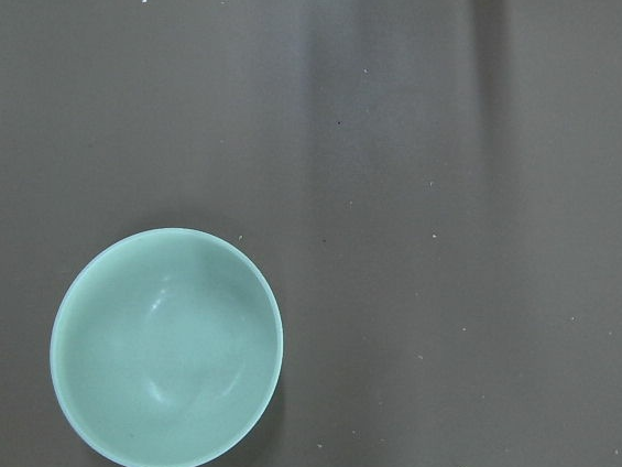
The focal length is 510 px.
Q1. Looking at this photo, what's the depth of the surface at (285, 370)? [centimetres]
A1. 33.8

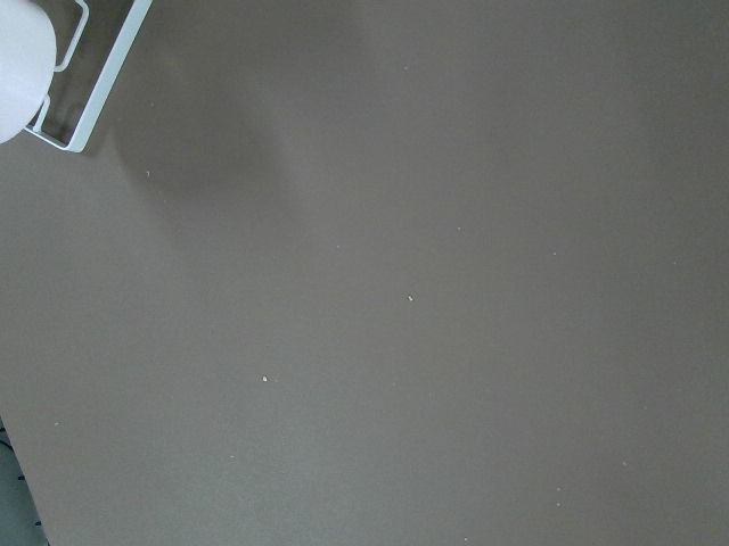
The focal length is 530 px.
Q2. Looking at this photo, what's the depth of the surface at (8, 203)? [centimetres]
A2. 34.9

